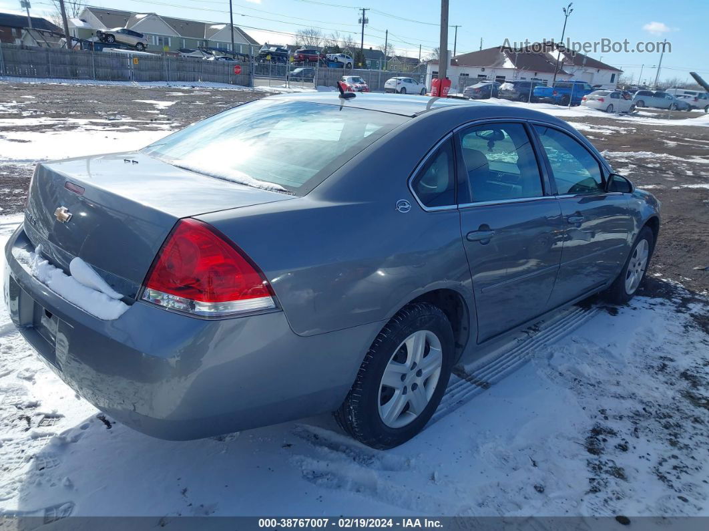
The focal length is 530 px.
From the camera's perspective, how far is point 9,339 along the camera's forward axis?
3291 millimetres

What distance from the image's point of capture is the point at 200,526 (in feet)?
7.02

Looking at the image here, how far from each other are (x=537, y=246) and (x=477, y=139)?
74 centimetres

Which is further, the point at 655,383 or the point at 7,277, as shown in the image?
the point at 655,383

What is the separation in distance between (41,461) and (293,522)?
1204mm

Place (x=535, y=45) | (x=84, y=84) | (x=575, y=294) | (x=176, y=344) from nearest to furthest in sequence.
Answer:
(x=176, y=344) → (x=575, y=294) → (x=84, y=84) → (x=535, y=45)

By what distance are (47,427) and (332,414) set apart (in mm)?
1408

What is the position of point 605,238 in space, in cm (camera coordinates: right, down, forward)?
(189, -21, 399)

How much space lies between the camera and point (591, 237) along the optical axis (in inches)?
149

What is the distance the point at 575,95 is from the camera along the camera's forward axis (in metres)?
39.1

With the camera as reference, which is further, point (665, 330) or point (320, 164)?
point (665, 330)

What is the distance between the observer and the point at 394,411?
2631 millimetres

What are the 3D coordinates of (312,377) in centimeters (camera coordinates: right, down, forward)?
(-17, 46, 218)

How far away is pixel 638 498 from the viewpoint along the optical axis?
2463 millimetres

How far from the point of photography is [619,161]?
510 inches

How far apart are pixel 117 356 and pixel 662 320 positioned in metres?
4.25

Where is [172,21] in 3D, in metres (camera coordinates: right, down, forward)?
(-26.68, -35.73, 77.94)

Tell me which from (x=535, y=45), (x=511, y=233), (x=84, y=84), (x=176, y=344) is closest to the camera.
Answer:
(x=176, y=344)

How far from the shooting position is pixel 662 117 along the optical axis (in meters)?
36.4

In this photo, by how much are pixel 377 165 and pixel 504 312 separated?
50.2 inches

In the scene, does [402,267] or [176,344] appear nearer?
[176,344]

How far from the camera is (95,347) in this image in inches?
79.1

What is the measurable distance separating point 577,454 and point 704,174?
1191 centimetres
